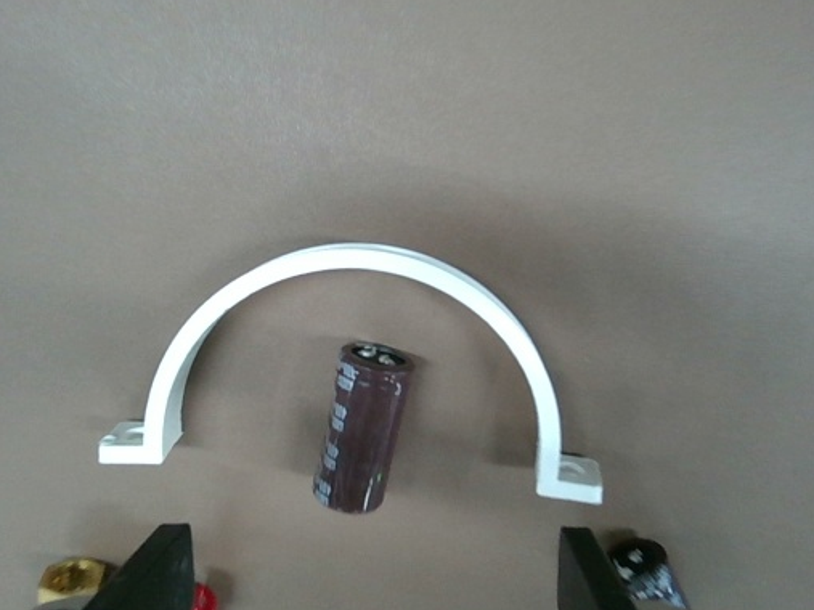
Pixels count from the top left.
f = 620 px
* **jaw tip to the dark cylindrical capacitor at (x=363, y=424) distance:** 7.4 centimeters
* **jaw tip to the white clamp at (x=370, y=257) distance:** 10.6 centimeters
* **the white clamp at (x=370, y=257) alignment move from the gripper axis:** left 0.6 centimeters and up 8.1 centimeters
